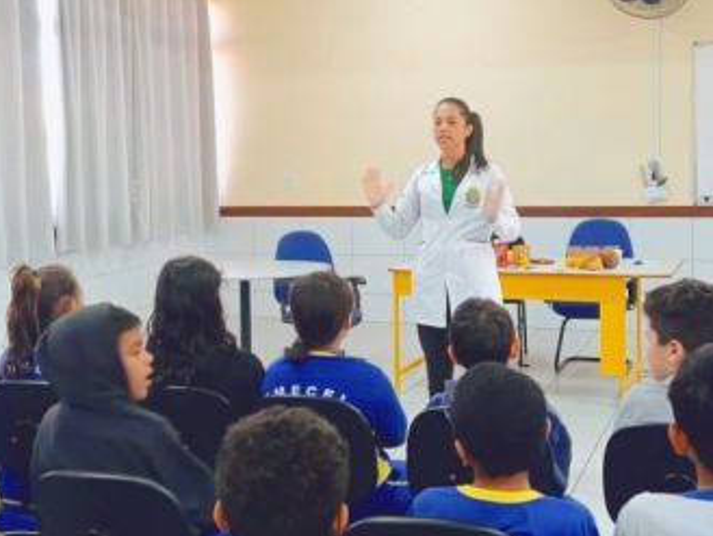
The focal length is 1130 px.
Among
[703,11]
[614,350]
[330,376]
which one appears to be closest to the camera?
[330,376]

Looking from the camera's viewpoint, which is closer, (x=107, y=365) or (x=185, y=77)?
(x=107, y=365)

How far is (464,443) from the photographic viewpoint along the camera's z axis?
2018mm

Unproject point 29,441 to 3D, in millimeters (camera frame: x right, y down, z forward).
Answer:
(-873, 463, 3024)

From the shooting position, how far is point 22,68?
253 inches

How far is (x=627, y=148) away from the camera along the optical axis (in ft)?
25.4

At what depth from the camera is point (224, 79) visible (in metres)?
8.79

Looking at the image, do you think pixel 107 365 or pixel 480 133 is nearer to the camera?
pixel 107 365

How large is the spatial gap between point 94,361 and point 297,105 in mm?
6333

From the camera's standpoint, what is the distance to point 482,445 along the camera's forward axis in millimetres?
1990

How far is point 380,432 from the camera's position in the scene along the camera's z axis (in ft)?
9.74

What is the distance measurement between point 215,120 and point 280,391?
19.8 ft

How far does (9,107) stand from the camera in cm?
631

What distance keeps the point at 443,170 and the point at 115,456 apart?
8.89ft

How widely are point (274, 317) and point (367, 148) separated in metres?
1.48

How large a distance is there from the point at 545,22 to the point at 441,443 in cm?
574

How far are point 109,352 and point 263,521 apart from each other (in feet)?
3.68

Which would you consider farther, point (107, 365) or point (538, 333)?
point (538, 333)

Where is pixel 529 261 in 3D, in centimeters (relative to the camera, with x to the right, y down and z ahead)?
(95, -4, 619)

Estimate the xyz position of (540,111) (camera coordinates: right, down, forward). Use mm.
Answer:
(1296, -1098, 7962)

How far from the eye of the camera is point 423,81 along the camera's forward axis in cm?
826

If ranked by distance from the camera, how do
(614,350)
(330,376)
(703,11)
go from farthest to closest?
1. (703,11)
2. (614,350)
3. (330,376)

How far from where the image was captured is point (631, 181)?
7759 mm
